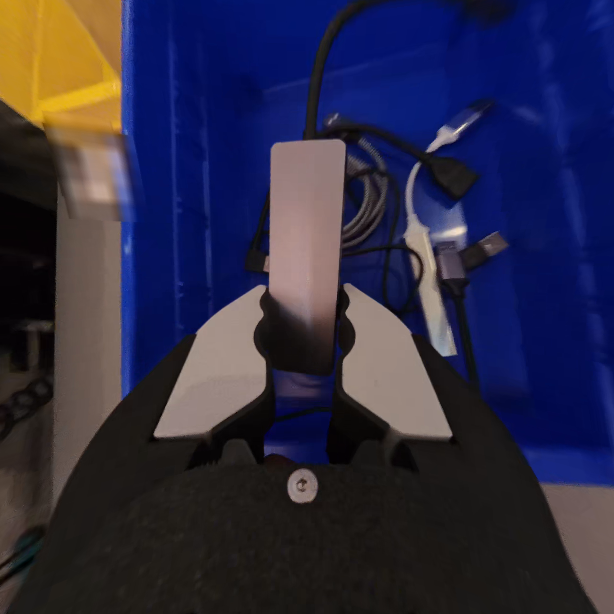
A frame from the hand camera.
What's the camera's distance to the spot at x=399, y=360? Answer in inches.
3.2 inches
So which is further, the spot at x=118, y=92 or the spot at x=83, y=397?
the spot at x=83, y=397
From the camera, how far is the spot at x=342, y=29? Answer in inches.
7.1 inches
When you look at this photo, can you tell me which of the two, the spot at x=336, y=41 or the spot at x=248, y=415, is positioned farther away from the camera that took it?
the spot at x=336, y=41
Compute the norm of the vector from the spot at x=248, y=415 to the spot at x=342, y=29. Answer in inches.
9.9 inches
Range to the spot at x=498, y=387? Answer in inches.
6.5 inches
